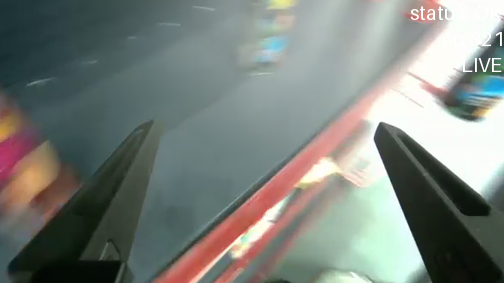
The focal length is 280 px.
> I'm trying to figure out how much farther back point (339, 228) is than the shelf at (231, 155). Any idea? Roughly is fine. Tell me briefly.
873 millimetres.
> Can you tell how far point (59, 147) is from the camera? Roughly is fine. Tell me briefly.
About 363 millimetres from the camera.
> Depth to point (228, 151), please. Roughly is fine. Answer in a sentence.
The camera is 377 millimetres from point (228, 151).
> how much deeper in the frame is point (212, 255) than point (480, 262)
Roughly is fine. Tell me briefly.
Just about 242 millimetres.
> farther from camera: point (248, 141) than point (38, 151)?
yes
